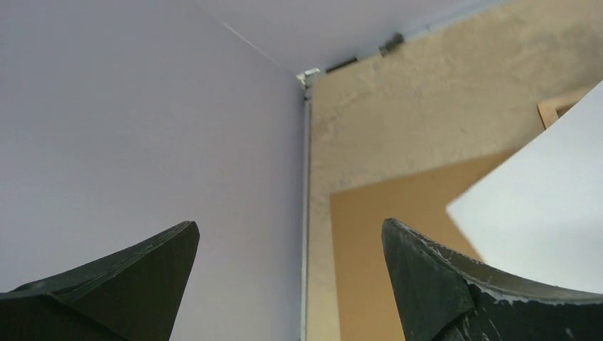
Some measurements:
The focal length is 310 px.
Give me the depth of the surface at (136, 74). [centimetres] Reply in plain English. Answer: Its depth is about 41.1 cm.
For this photo, is the surface at (270, 235) or the surface at (126, 117) closer to the camera? Reply in plain English. Answer: Going with the surface at (126, 117).
Depth reading at the surface at (585, 60)? [centimetres] Reply in plain English. Answer: Roughly 37.7 cm from the viewpoint.
Compare the surface at (359, 189) with the surface at (536, 116): which one is closer to the camera? Reply in plain English. Answer: The surface at (536, 116) is closest.
How much distance separates the camera from the surface at (527, 104)? [centimetres] Reply in plain English. Answer: Around 40.5 cm.
From the surface at (359, 189), how far is the surface at (585, 60)? [centimetres] Reply in plain English. Answer: Just about 34.3 cm.
